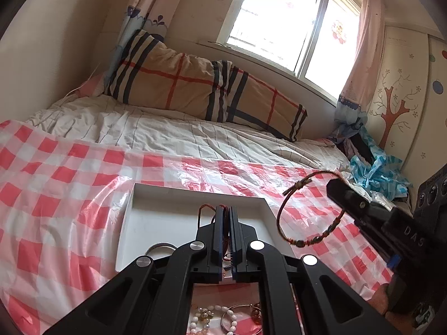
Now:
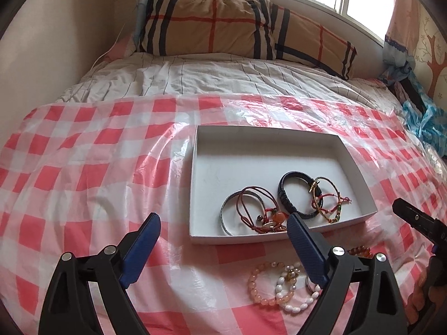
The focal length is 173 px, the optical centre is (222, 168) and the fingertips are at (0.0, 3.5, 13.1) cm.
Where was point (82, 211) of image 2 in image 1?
[35, 234]
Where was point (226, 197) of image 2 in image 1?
[150, 246]
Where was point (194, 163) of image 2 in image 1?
[127, 216]
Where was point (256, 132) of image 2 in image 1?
[184, 195]
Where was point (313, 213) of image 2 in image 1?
[226, 268]
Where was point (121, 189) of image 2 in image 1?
[68, 224]
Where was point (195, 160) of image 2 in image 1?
[129, 212]
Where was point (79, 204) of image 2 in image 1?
[33, 227]
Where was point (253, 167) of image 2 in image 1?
[178, 224]
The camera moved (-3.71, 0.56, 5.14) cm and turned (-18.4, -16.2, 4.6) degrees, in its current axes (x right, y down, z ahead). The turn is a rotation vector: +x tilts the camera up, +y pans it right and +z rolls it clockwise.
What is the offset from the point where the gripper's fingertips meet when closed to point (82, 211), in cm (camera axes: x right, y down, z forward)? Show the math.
Same point in image 1: (35, 234)
Lens distortion: too large to triangulate
Depth: about 17.5 cm
Right of the camera: about -19.4 cm
Down from the camera: about 6.0 cm
Offset = (right, down, depth) - fingertips = (-19.4, 6.0, 17.5) - (0.0, 3.5, 13.1) = (-19.4, 2.5, 4.4) cm
Would the fingertips close on that exact spot? no
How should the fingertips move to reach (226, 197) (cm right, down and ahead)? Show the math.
Same point in image 1: (150, 246)
Lens distortion: too large to triangulate
Depth: about 22.2 cm
Right of the camera = (x - centre x) * depth / focal length = (226 - 222) * 22.2 / 173 = 0.5 cm
Down from the camera = (y - centre y) * depth / focal length = (197 - 168) * 22.2 / 173 = 3.7 cm
Offset = (right, down, depth) - fingertips = (0.5, 3.7, 22.2) - (0.0, 3.5, 13.1) = (0.5, 0.2, 9.1) cm
Would the fingertips close on that exact spot? no
